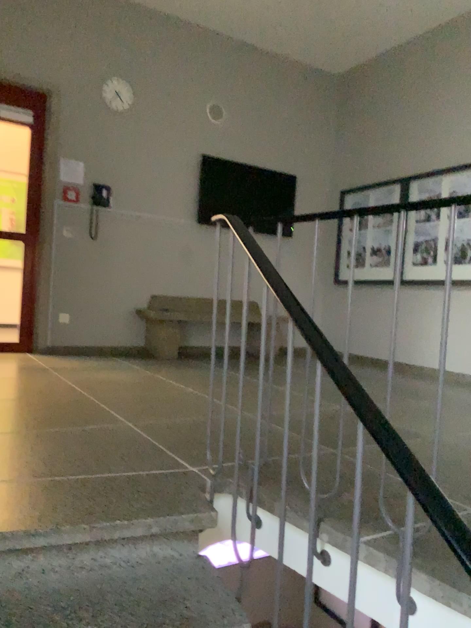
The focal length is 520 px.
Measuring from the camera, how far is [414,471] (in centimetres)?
85

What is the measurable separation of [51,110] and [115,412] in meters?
3.36

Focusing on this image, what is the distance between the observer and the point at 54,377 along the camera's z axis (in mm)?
3477

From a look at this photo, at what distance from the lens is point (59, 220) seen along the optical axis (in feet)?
16.0

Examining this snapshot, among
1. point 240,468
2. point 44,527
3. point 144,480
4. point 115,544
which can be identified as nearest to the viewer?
point 44,527

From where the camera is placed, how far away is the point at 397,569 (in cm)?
84

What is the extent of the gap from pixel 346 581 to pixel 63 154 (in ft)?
14.7

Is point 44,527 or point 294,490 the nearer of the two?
point 44,527

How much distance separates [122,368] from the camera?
4.16 meters

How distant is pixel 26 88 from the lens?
187 inches

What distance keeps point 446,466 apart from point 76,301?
3.88 m

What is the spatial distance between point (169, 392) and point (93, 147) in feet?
9.27

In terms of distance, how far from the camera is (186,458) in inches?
80.0

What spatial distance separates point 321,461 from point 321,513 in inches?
15.8

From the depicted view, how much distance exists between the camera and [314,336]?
41.7 inches

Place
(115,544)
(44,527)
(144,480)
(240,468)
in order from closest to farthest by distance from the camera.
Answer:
1. (44,527)
2. (115,544)
3. (144,480)
4. (240,468)

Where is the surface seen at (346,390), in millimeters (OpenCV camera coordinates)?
(208, 155, 972)

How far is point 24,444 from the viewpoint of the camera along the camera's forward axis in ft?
6.74

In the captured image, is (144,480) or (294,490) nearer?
(144,480)

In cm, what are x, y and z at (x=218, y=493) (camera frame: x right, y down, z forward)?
(-6, 65, 181)

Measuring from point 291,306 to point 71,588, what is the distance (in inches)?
38.1

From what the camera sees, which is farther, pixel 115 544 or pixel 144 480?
pixel 144 480

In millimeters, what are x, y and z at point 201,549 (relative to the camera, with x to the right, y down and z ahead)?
(-107, 776, 1664)
